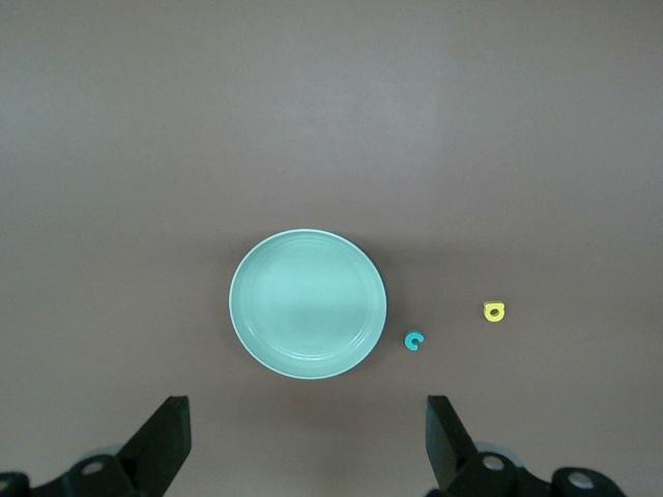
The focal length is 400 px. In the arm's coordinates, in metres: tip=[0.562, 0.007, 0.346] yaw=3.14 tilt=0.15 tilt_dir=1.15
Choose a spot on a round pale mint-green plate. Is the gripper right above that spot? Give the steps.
Round pale mint-green plate: pixel (307, 292)
Spot straight below the gripper: (343, 242)
Error right in the image ≈ -0.048 m
Error up in the image ≈ -0.069 m
Image right, in the arm's axes = (cos(yaw), sin(yaw)) = (cos(3.14), sin(3.14)) = (-1.000, 0.002)
Image up, in the arm's axes = (-sin(yaw), cos(yaw)) = (-0.002, -1.000)
Move = error right × image right + error up × image up = -0.048 × (-1.000, 0.002) + (-0.069) × (-0.002, -1.000) = (0.048, 0.069) m
New position = tip + move = (0.562, 0.007) + (0.048, 0.069) = (0.610, 0.076) m
Length of the move = √(0.048² + 0.069²) = 0.084 m
Lined up (within 0.02 m)? 0.084 ≥ 0.02, so no
